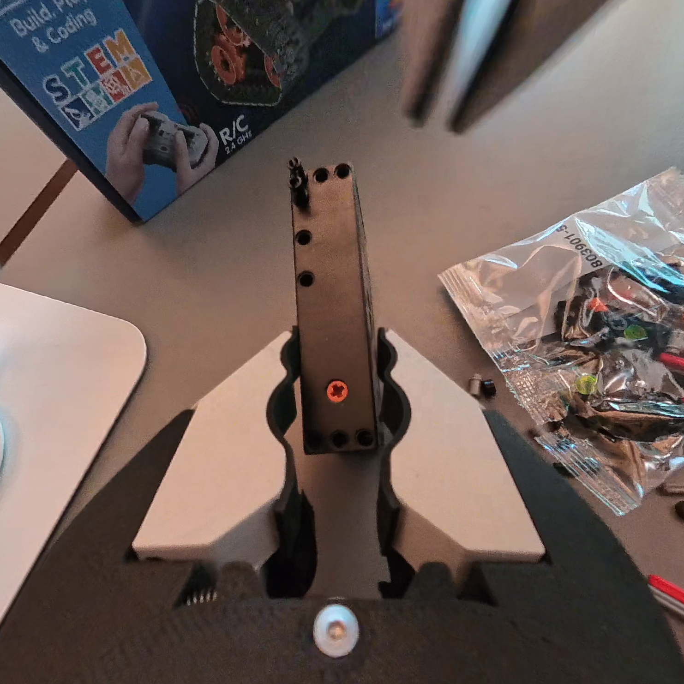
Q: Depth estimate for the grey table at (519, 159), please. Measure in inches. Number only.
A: 9.1
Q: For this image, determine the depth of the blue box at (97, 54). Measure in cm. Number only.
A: 18.8
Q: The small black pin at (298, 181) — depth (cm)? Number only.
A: 13.9
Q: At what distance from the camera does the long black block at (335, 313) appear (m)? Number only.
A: 0.128
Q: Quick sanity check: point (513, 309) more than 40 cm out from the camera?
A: No
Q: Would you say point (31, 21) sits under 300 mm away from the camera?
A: Yes
